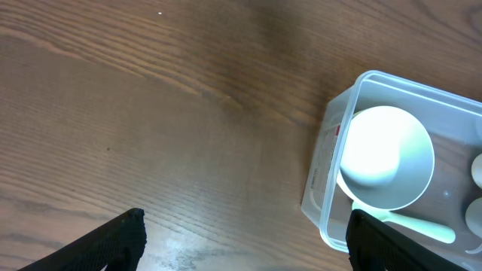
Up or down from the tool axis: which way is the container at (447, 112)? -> down
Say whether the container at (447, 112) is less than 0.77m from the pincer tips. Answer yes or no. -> yes
